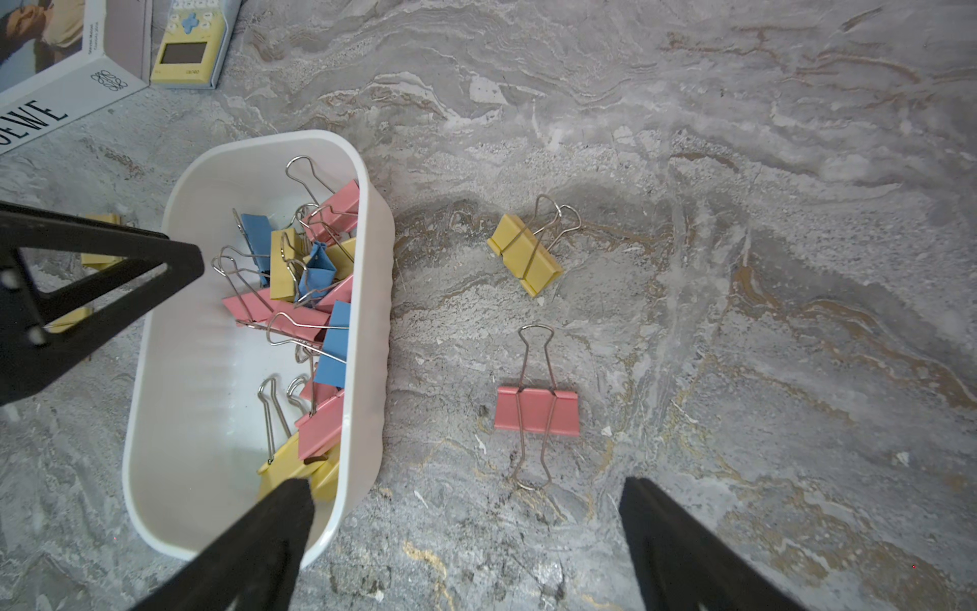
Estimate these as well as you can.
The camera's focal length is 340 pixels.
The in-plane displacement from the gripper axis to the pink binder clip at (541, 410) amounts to 4.4 cm to the right and 6.4 cm down.
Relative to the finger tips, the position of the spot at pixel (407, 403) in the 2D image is higher.
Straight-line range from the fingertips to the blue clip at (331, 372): 15.2 cm.
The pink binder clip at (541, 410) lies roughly 12.6 cm from the fingertips.
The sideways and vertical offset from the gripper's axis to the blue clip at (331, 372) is 9.0 cm to the left and 4.8 cm down.
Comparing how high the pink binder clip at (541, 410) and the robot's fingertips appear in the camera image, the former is higher.
